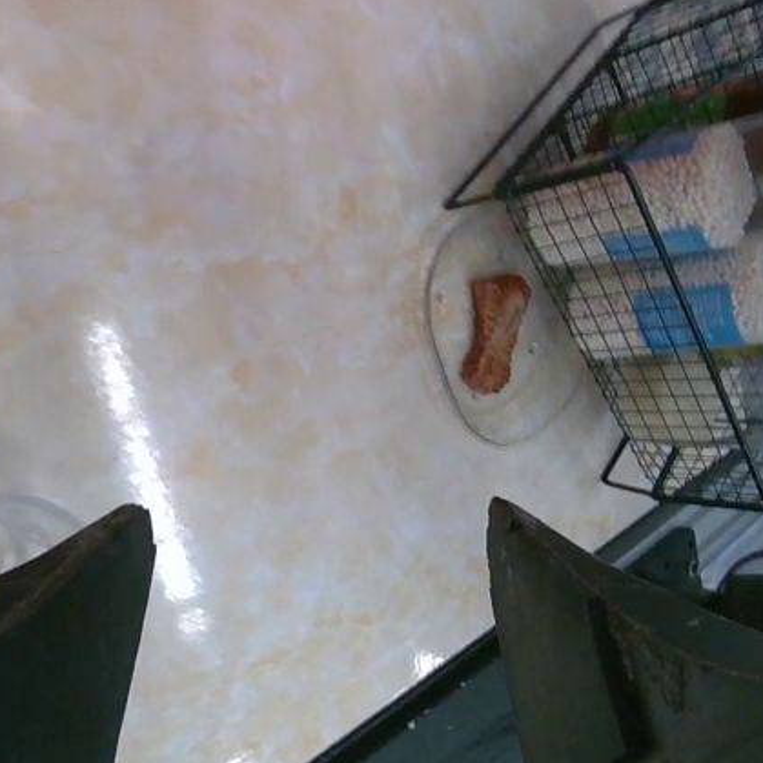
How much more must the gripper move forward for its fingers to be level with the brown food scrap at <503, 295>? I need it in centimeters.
26.5

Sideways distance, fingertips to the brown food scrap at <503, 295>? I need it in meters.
right 0.115

